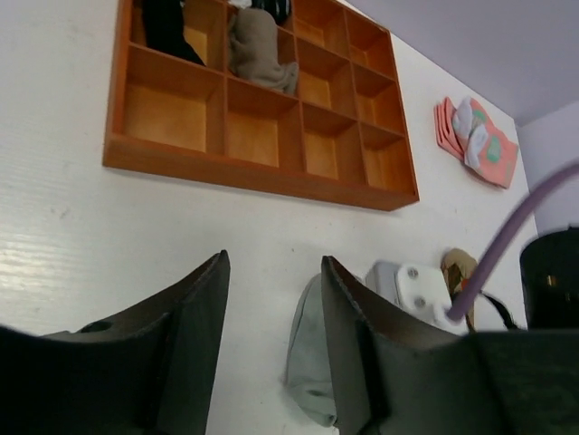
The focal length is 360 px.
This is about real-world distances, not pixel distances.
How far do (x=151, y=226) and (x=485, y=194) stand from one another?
1.920ft

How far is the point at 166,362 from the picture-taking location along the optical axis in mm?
74

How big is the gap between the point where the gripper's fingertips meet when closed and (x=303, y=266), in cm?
22.7

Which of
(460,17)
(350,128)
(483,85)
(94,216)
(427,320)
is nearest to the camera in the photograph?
(427,320)

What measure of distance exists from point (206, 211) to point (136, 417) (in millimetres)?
270

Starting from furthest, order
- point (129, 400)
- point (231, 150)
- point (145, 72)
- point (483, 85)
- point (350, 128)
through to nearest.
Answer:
point (483, 85) > point (350, 128) > point (231, 150) > point (145, 72) > point (129, 400)

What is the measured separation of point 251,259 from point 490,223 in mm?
483

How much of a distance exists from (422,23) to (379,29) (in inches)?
5.65

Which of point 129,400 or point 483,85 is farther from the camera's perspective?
point 483,85

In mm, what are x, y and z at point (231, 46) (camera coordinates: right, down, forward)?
(-59, -178, 362)

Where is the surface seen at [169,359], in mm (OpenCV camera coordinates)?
(-26, 30, 77)

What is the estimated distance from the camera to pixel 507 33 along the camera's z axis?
1.953 ft

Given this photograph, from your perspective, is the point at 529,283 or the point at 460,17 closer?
the point at 529,283

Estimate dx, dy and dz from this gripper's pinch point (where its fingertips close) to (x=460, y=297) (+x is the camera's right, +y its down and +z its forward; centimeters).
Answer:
(9.0, 2.0, 2.1)

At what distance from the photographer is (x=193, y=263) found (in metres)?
0.309

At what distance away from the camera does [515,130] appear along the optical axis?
800 mm

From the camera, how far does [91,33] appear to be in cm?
31.2

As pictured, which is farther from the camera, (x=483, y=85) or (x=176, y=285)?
(x=483, y=85)

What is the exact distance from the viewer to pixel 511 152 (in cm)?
65.5

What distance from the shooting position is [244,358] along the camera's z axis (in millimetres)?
312

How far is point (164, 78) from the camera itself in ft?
1.036

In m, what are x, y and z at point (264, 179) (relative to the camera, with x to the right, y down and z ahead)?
(-0.023, -0.038, 0.340)

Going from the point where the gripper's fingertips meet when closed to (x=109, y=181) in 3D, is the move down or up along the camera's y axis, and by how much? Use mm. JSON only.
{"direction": "up", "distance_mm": 49}

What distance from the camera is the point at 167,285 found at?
0.961ft

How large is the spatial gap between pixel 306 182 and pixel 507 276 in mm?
463

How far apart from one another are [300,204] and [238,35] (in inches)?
7.21

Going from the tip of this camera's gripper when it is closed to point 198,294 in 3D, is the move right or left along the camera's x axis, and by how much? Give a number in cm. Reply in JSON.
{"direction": "left", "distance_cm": 1.9}
